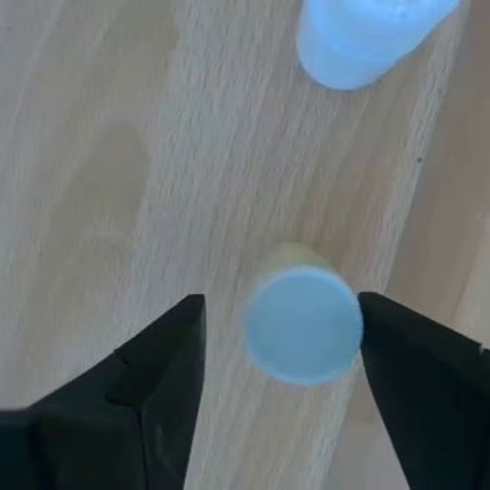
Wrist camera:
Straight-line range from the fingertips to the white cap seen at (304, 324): 1.2 cm.
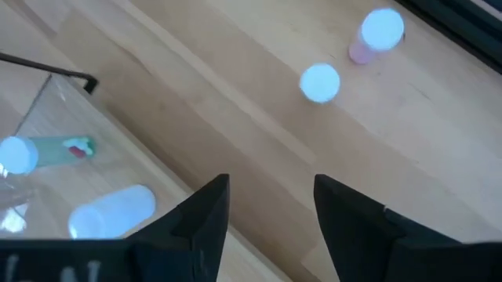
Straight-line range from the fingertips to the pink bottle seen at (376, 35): 13.0 cm.
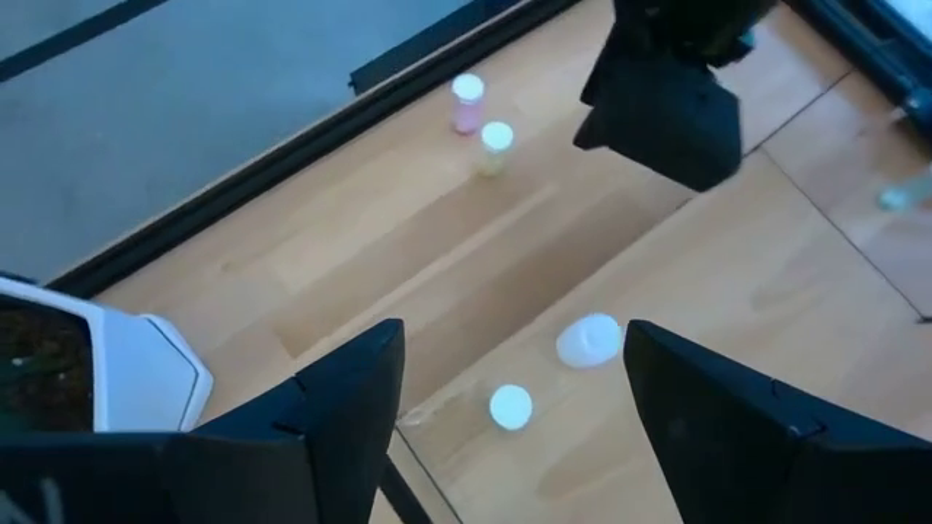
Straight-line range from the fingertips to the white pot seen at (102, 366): 26.1 cm.
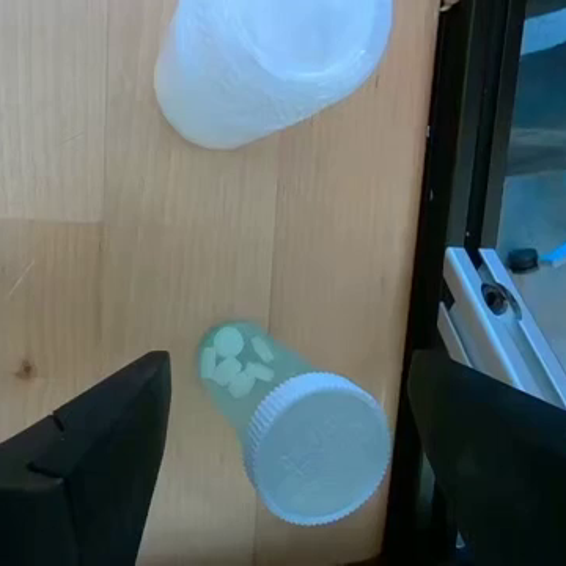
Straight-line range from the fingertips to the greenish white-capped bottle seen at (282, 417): 2.3 cm.
